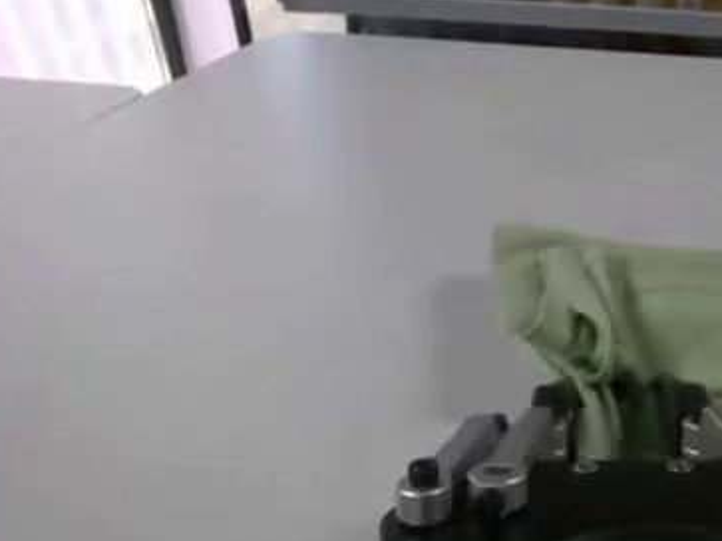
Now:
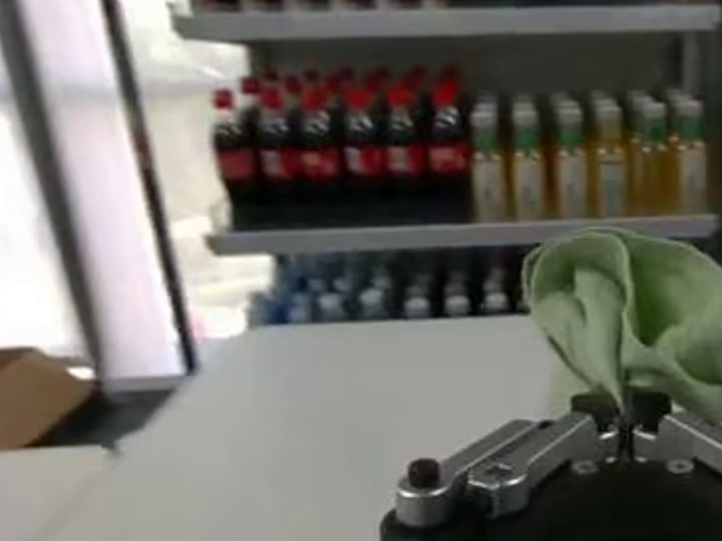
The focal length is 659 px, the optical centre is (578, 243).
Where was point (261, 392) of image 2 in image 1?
[286, 72]
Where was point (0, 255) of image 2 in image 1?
[105, 14]
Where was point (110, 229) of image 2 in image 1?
out of view
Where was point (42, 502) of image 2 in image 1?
[72, 116]
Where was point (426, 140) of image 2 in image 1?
out of view
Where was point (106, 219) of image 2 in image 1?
out of view
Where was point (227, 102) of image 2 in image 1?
out of view
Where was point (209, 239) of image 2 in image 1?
out of view
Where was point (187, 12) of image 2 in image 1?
out of view
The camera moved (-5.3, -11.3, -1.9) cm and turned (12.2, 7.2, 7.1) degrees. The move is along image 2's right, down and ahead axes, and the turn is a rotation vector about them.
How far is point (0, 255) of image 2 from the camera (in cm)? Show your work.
Match in image 1: (105, 14)
Lens distortion: too large to triangulate
Depth by eye ≈ 173.9 cm
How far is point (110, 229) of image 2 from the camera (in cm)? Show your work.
Match in image 1: out of view, so can't triangulate
Depth by eye ≈ 174.2 cm
